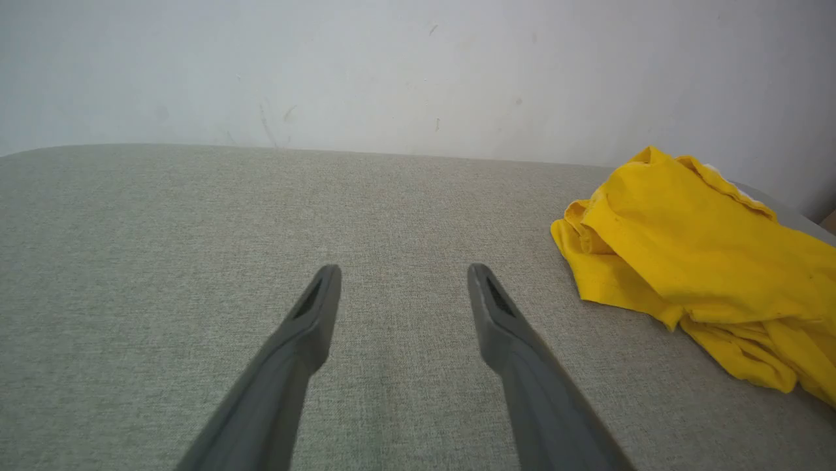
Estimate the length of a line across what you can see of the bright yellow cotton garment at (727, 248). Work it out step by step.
Physical size ~ 9.4 cm
Endpoints: (686, 331), (752, 200)
Size in the image = sqrt((752 - 686)**2 + (331 - 200)**2) = 147 px
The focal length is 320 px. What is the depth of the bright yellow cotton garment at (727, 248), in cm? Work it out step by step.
Distance = focal length * physical size / size in the image = 320 * 9.4 / 147 = 20.5 cm
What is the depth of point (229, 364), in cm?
16.0
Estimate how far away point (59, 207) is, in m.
0.242
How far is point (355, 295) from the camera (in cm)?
20.1
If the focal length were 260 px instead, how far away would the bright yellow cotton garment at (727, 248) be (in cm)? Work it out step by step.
Distance = focal length * physical size / size in the image = 260 * 9.4 / 147 = 16.6 cm
